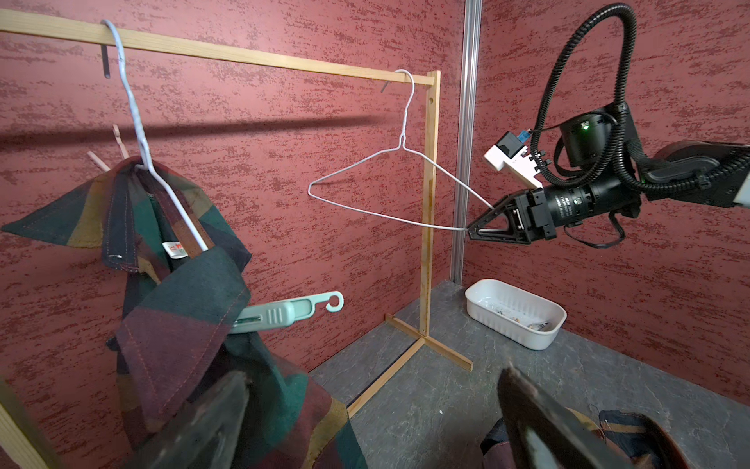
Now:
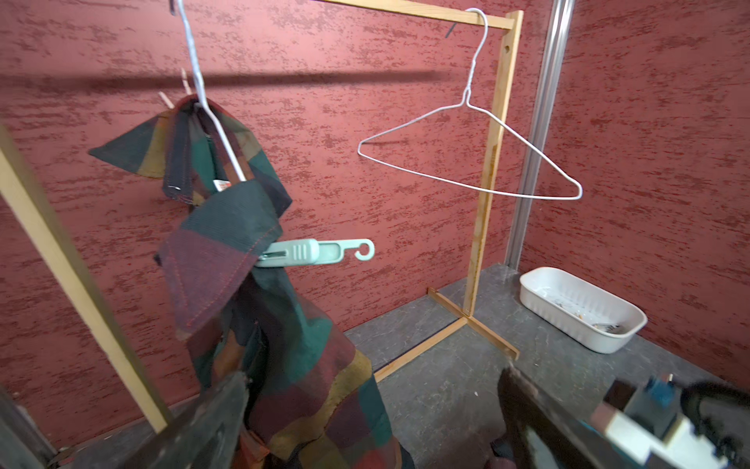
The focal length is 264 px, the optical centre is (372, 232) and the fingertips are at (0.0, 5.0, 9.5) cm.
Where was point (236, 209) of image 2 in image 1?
[203, 280]
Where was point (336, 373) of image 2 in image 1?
[314, 426]
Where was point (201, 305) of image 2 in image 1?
[172, 387]
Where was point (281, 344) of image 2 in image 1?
[257, 410]
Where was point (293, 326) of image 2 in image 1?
[271, 389]
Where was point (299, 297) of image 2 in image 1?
[274, 358]
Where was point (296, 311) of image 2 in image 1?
[274, 373]
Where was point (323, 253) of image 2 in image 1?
[297, 312]
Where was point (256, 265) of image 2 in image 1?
[228, 334]
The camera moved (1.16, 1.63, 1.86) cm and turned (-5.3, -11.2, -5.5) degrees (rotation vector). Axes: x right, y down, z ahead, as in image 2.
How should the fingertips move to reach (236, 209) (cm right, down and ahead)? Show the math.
In image 1: (203, 280)
Lens distortion: small
Corrected for the turn = (203, 280) rotated by (5.3, 11.2, 5.5) degrees = (267, 239)
Shift in x = 267 - 236 = 31 px
Pixels from centre = 267 - 372 = -105 px
Depth = (focal length · move right - pixels from centre · move ahead) / shift = (264 · 1.16 - (-105) · 1.86) / 31 = (306.24 - (-195.3)) / 31 = 501.54 / 31 = 16.2 cm
Right of the camera = (x - centre x) · depth / focal length = (236 - 372) · 16.2 / 264 = -8.3 cm
Down from the camera = (y - centre y) · depth / focal length = (209 - 232) · 16.2 / 264 = -1.4 cm
From the fingertips = (right, down, depth) - fingertips = (-8.3, -1.4, 16.2) - (0.0, 5.0, 9.5) = (-8.3, -6.4, 6.7) cm
Between the fingers? no
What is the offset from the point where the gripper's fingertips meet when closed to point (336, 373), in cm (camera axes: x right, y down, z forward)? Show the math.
In image 1: (314, 426)
Lens distortion: small
Corrected for the turn = (314, 426) rotated by (5.3, 11.2, 5.5) degrees = (353, 383)
Shift in x = 353 - 336 = 17 px
Pixels from centre = 353 - 372 = -19 px
Depth = (focal length · move right - pixels from centre · move ahead) / shift = (264 · 1.16 - (-19) · 1.86) / 17 = (306.24 - (-35.34)) / 17 = 341.58 / 17 = 20.1 cm
Right of the camera ≈ -2.7 cm
Down from the camera ≈ 10.1 cm
From the fingertips = (right, down, depth) - fingertips = (-2.7, 10.1, 20.1) - (0.0, 5.0, 9.5) = (-2.7, 5.1, 10.6) cm
Between the fingers? no
